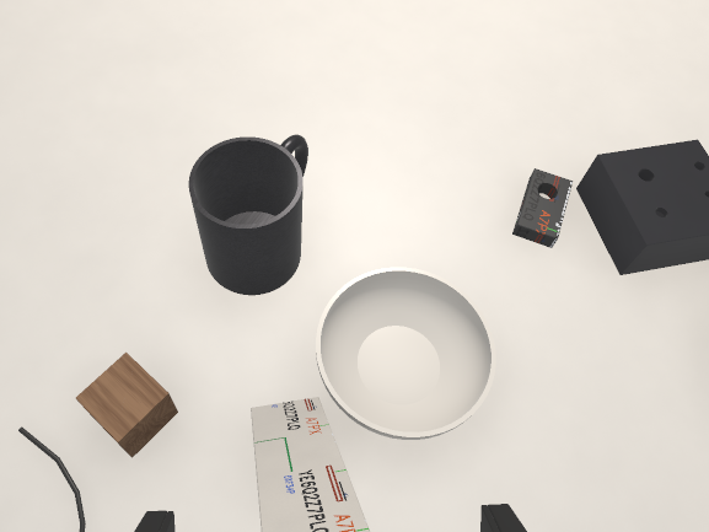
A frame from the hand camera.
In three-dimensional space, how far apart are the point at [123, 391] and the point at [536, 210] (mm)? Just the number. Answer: 332
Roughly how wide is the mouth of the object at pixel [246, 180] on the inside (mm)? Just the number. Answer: 67
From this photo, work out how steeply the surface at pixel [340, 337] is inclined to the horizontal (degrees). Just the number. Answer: 36
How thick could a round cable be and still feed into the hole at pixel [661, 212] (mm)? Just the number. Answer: 9
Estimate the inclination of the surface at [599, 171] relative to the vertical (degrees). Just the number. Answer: 1
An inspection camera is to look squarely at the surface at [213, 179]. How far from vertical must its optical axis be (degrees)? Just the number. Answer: 90
